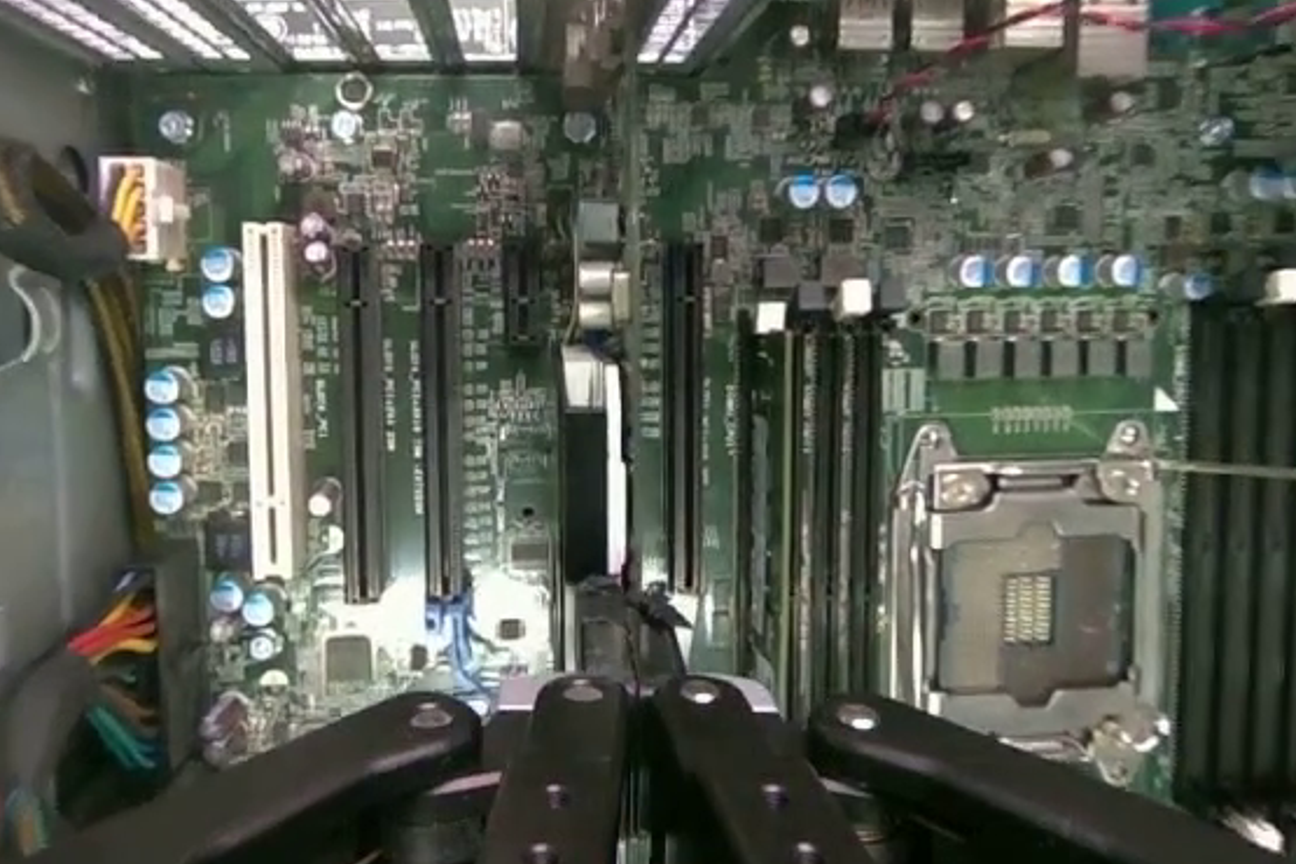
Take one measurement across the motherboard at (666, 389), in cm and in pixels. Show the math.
True size: about 27.1 cm
Endpoints: (151, 373), (1189, 407)
Size in the image = sqrt((1189 - 151)^2 + (407 - 373)^2) = 1039 px
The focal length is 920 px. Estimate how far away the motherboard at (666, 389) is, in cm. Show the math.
Distance from the camera = focal length * true size / size in the image = 920 * 27.1 / 1039 = 24.0 cm
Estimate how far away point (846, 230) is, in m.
0.24
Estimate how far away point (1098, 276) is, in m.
0.24
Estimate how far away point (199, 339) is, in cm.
22.8
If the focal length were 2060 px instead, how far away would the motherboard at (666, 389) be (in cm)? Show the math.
Distance from the camera = focal length * true size / size in the image = 2060 * 27.1 / 1039 = 53.7 cm
